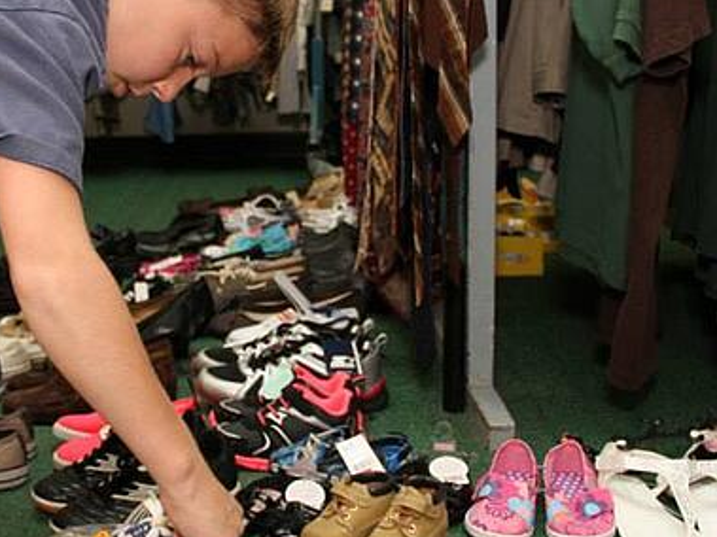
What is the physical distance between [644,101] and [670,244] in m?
1.60

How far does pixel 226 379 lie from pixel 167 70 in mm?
916

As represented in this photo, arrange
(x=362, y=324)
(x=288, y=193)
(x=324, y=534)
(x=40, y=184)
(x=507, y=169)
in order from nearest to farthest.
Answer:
1. (x=40, y=184)
2. (x=324, y=534)
3. (x=362, y=324)
4. (x=507, y=169)
5. (x=288, y=193)

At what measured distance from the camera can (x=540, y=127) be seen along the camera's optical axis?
191 centimetres

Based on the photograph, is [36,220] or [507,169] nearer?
[36,220]

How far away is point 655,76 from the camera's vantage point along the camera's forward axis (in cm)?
151

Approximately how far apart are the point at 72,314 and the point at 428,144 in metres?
0.93

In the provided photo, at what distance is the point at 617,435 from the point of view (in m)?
1.74

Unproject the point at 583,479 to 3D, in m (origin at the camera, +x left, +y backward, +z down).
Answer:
(-0.30, -1.45, 0.29)

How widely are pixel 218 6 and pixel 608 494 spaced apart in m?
0.84

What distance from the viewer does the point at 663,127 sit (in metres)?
1.54

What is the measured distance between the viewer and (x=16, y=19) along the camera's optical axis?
2.77ft

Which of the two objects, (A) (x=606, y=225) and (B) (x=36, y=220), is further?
(A) (x=606, y=225)

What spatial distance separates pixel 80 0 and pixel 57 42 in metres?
0.08

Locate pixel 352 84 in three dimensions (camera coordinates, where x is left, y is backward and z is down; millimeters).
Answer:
(18, -3026, -532)

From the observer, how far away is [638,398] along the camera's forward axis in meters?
1.88

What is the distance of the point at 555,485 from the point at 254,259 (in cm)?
139

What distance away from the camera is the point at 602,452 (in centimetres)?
154

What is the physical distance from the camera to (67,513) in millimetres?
1391

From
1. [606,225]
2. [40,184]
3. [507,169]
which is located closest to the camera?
[40,184]

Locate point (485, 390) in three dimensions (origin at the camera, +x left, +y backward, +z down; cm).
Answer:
(-21, -175, 20)

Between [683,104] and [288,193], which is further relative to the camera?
[288,193]

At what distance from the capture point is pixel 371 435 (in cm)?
176
